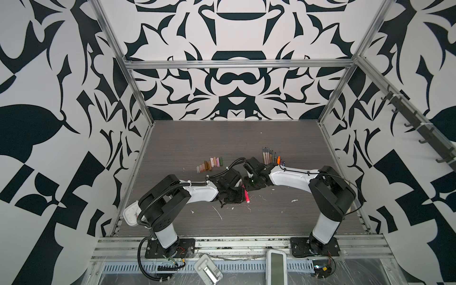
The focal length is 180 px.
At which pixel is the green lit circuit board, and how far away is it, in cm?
(322, 269), 71.1 cm
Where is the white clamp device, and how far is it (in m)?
(204, 263), 0.699 m
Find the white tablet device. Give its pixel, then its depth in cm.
(276, 260), 68.8 cm
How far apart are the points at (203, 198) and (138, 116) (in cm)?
80.0
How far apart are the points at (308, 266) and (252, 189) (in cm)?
36.3
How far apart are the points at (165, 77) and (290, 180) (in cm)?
86.4
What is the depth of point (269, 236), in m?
0.787
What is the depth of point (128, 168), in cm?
101.9
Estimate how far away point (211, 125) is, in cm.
124.8
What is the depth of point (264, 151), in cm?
106.6
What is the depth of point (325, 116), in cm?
121.9
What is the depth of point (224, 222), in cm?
82.4
